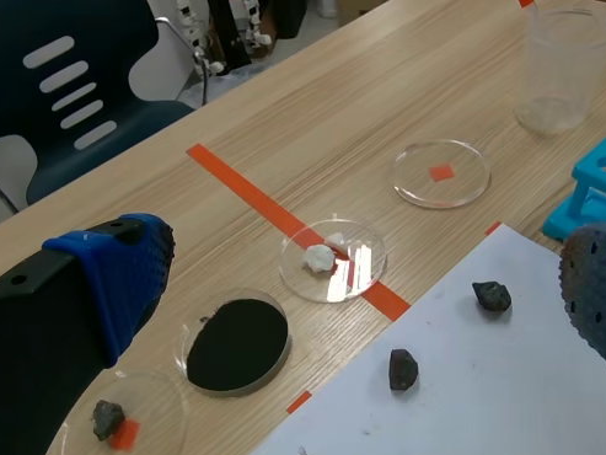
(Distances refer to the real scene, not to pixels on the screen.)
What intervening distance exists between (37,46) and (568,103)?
0.961 metres

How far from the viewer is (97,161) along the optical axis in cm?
109.3

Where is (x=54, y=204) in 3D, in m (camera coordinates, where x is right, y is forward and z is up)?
(-0.271, 0.531, 0.025)

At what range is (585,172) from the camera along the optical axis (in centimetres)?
33.7

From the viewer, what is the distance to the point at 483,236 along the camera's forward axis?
1.329ft

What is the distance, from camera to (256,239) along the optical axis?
447 mm

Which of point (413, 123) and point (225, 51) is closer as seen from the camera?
point (413, 123)

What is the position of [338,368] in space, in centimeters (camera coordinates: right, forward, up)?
(2.6, 34.7, -10.2)

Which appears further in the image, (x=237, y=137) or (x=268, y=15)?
(x=268, y=15)

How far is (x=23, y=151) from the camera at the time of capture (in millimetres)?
1147

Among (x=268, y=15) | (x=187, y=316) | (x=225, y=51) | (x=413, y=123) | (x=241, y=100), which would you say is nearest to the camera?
(x=187, y=316)

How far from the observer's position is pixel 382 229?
43.0 centimetres

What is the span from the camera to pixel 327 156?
510 mm

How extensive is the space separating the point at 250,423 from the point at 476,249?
0.225m

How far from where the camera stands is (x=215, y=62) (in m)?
2.046

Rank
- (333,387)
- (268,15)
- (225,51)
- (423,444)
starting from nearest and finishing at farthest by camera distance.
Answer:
(423,444) → (333,387) → (225,51) → (268,15)

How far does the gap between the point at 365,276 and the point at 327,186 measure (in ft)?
0.391

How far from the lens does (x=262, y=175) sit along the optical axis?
507mm

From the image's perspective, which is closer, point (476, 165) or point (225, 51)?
point (476, 165)

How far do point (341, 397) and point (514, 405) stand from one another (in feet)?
0.372

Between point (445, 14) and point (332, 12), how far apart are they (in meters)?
1.965

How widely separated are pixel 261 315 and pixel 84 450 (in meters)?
0.155

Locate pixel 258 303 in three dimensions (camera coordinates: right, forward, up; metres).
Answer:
(-0.036, 0.390, -0.061)
